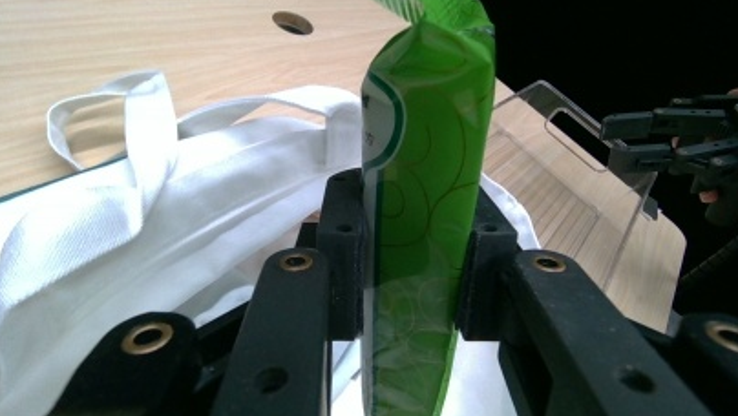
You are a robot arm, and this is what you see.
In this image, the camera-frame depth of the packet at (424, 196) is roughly 3.1 in.
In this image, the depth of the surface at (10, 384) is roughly 5.1 in.
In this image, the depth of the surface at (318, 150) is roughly 9.0 in.
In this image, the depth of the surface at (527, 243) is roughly 8.9 in.
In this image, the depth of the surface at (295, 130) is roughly 8.7 in.
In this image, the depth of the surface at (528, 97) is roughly 18.6 in.
